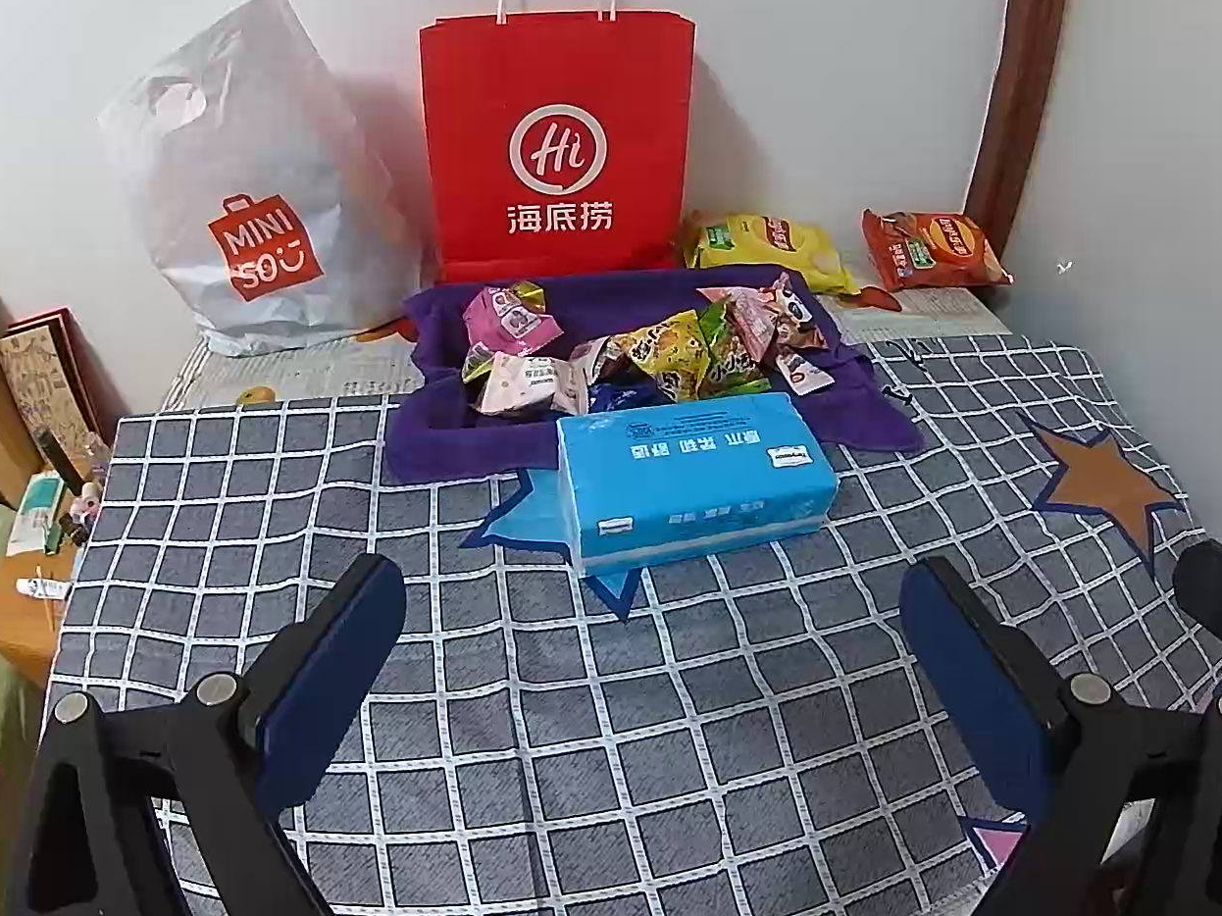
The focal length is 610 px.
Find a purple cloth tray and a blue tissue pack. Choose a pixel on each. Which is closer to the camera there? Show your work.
Purple cloth tray: at (436, 432), depth ≈ 37.3 cm
Blue tissue pack: at (691, 483), depth ≈ 33.1 cm
Comparison: 33.1 < 37.3
Answer: blue tissue pack
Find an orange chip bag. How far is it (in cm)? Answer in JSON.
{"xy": [934, 247], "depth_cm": 66.6}
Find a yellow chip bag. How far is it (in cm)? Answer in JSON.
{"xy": [766, 247], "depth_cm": 61.5}
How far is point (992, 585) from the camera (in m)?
0.338
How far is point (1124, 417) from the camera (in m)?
0.518
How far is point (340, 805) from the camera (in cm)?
21.6
